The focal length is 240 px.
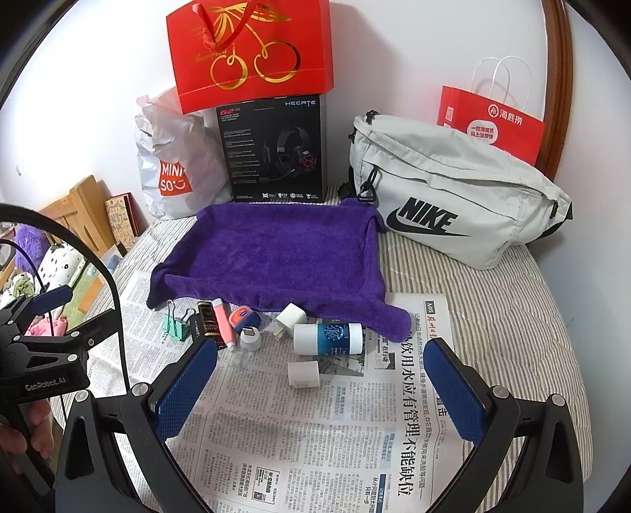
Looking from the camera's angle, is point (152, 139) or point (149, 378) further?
point (152, 139)

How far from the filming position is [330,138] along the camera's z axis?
0.49 m

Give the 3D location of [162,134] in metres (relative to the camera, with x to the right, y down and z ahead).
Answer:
(-0.287, -0.241, 0.323)

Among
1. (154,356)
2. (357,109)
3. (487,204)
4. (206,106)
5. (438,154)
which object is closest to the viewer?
(154,356)

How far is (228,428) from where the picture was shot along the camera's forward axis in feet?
0.66

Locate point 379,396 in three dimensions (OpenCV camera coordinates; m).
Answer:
(0.064, 0.139, 0.229)

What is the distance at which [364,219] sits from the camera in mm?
411

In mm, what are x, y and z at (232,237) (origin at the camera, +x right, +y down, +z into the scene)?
(-167, -56, 434)

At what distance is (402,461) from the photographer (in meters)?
0.17

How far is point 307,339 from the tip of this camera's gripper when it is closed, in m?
0.13

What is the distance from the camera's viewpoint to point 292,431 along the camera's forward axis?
0.654 feet

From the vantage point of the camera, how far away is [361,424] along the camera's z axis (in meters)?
0.20

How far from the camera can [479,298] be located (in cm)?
31.4

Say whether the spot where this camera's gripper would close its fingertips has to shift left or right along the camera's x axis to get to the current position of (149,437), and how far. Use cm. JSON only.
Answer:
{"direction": "left", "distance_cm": 4.7}

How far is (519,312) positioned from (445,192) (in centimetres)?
23.0

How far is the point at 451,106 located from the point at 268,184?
0.41 m

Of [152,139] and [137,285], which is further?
[137,285]

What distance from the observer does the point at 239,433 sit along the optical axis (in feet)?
0.65

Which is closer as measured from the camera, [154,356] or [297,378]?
[297,378]

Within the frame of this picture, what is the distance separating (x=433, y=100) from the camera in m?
0.39

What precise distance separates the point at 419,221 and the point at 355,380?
261 mm

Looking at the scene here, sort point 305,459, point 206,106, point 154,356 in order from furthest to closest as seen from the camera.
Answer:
point 206,106 → point 154,356 → point 305,459

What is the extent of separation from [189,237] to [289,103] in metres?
0.31

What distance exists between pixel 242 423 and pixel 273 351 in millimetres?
97

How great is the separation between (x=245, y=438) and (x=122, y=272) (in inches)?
16.68

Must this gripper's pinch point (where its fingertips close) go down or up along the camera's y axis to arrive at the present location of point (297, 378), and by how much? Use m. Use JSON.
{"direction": "down", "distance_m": 0.077}

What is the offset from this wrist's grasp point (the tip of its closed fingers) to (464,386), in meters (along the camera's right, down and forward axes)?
(0.050, 0.006, -0.062)
